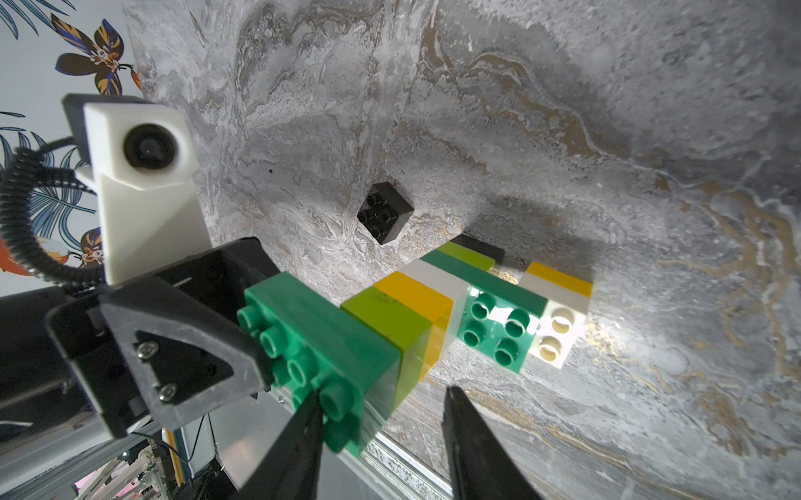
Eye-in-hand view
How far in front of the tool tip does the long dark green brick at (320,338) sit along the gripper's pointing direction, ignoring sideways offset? Only counting the approach direction, the long dark green brick at (320,338) is forward of the fingertip plane by 0.3 inches.
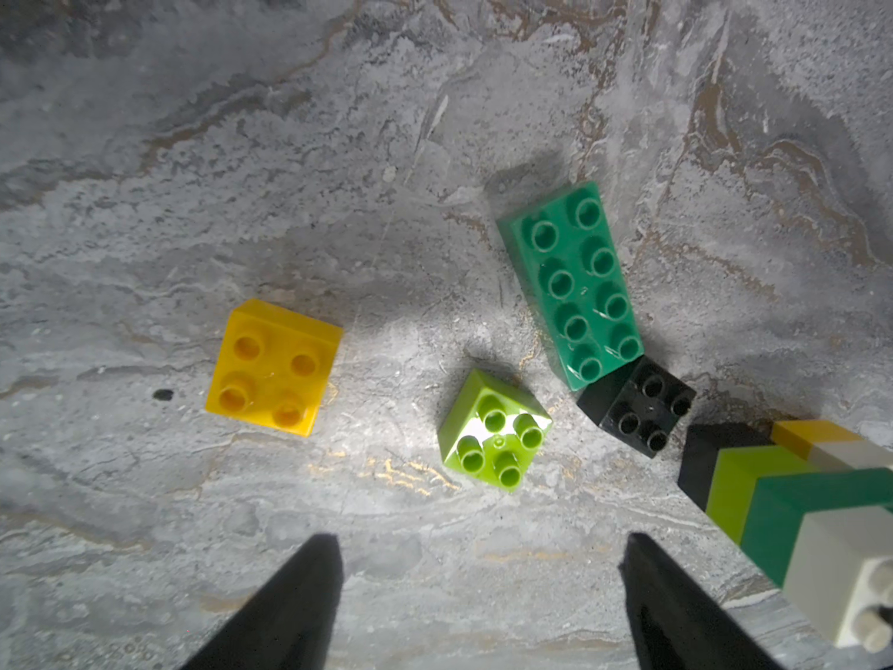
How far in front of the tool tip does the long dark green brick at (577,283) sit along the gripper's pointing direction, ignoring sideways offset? Only counting the approach direction, the long dark green brick at (577,283) is forward of the fingertip plane by 2.7 inches.
